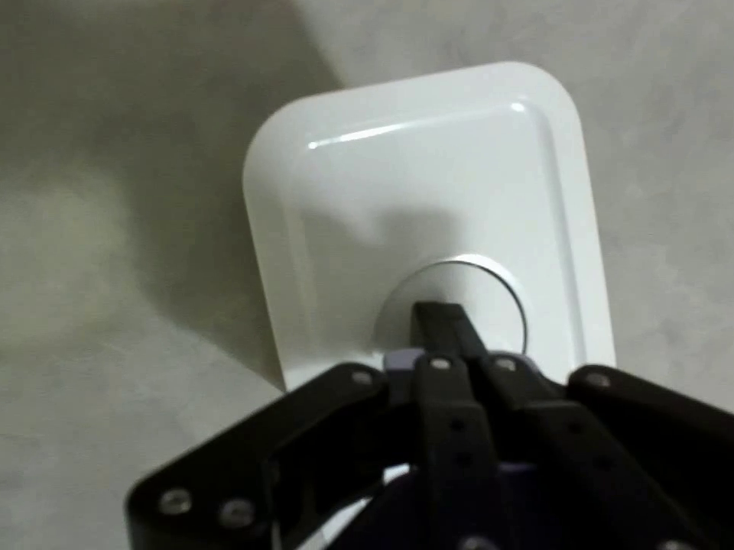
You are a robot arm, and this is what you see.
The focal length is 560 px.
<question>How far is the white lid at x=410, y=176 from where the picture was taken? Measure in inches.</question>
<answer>roughly 6 in</answer>
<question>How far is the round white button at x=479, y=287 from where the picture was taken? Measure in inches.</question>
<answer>roughly 7 in</answer>
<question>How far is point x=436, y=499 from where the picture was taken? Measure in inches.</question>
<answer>roughly 3 in</answer>
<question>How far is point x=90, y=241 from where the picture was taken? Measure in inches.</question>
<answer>roughly 12 in</answer>
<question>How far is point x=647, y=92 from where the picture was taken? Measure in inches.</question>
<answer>roughly 14 in</answer>
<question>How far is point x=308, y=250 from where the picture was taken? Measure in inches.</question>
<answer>roughly 6 in</answer>
